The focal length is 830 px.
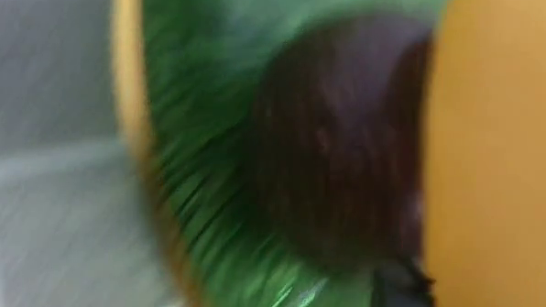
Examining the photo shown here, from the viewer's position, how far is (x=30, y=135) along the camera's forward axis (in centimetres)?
20.2

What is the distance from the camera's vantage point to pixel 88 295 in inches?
8.01

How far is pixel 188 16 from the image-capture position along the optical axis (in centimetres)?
21.2

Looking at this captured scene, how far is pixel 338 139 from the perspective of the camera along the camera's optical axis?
18.4cm

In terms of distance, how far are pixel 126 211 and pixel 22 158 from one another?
0.102 ft

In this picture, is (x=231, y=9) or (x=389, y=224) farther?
(x=231, y=9)

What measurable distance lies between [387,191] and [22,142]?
8.9cm

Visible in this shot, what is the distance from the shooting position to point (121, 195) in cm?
21.5

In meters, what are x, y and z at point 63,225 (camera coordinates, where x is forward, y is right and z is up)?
(0.203, -0.052, -0.018)

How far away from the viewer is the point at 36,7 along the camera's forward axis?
8.25 inches

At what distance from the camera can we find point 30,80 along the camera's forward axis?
20.5 cm

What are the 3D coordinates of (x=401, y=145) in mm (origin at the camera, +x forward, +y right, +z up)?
(182, 28, 2)

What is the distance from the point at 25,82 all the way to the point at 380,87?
3.46 inches

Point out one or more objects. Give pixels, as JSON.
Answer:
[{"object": "banana", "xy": [535, 164]}]

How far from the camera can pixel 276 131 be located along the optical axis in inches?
7.62

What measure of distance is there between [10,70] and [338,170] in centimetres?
8.5
